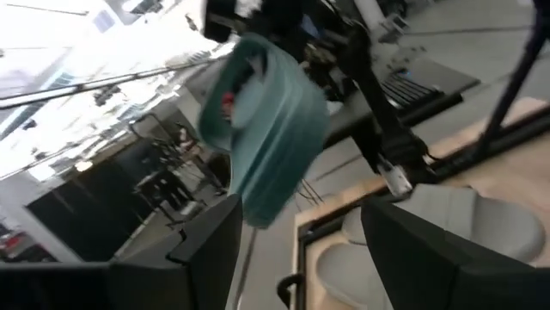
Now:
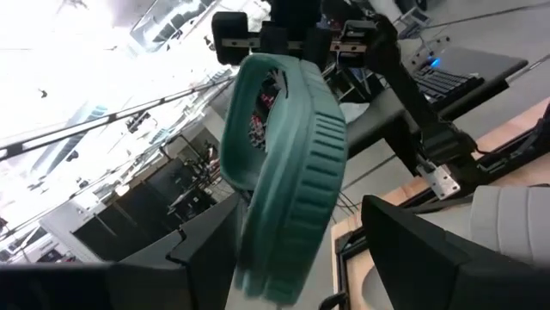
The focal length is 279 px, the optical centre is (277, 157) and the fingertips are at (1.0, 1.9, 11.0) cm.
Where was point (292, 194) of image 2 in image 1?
[274, 174]
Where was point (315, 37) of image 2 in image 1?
[294, 36]
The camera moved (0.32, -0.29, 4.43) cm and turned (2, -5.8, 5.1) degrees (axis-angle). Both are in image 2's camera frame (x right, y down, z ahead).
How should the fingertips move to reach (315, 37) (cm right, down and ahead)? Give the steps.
Same point in image 1: (294, 36)
Lens distortion: small
Corrected for the turn = (294, 36) rotated by (-2, 5.8, -5.1) degrees = (312, 44)
Shift in y = 44 - 37 = 7 px, too small to triangulate
Depth ≈ 30.7 cm
Right of the camera = (x - centre x) × depth / focal length = (315 - 277) × 30.7 / 279 = 4.2 cm
Down from the camera = (y - centre y) × depth / focal length = (37 - 157) × 30.7 / 279 = -13.2 cm
From the fingertips = (right, down, depth) - fingertips = (4.2, -13.2, 30.7) - (1.0, 1.9, 11.0) = (3.2, -15.1, 19.7) cm
Between the fingers? no
